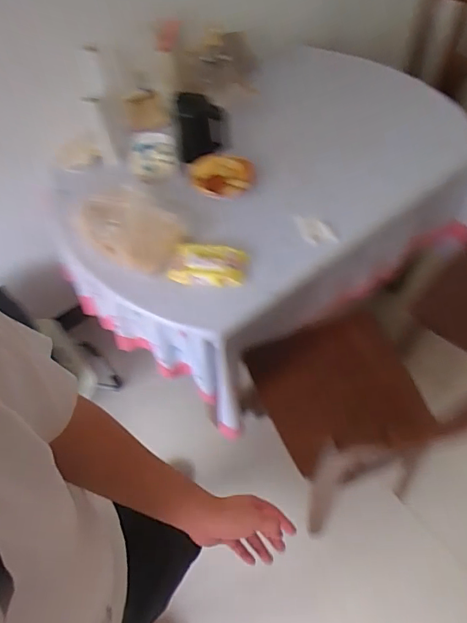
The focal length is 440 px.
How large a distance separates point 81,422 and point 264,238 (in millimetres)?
709

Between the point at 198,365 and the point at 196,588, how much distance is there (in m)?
1.050

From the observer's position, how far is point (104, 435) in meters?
0.548

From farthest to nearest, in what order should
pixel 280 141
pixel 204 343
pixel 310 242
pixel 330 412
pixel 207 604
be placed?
1. pixel 207 604
2. pixel 280 141
3. pixel 330 412
4. pixel 310 242
5. pixel 204 343

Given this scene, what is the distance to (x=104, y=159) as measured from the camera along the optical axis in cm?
123.0

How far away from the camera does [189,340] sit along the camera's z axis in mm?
1024

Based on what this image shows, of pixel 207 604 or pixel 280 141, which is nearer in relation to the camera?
pixel 280 141

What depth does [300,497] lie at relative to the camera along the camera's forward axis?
1.643 m

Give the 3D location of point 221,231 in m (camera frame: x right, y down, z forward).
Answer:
(-0.032, -0.206, 1.131)

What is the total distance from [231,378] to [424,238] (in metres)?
0.947

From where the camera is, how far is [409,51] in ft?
6.956

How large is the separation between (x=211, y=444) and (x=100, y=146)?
1087 millimetres

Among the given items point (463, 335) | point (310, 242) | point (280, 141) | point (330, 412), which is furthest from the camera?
point (463, 335)

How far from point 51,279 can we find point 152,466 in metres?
1.070

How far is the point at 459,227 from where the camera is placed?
1.502m

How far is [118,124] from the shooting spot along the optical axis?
1148 millimetres

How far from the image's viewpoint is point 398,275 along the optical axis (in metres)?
1.796

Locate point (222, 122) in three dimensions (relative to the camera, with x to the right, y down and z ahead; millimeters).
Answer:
(-29, -504, 1173)

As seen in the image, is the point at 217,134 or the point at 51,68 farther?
the point at 217,134

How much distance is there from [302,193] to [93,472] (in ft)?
4.214

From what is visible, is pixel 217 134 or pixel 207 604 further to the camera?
pixel 207 604

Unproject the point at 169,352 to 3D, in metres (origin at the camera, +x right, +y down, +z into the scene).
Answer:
(-0.161, 0.104, 1.117)

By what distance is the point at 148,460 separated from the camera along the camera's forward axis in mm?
563
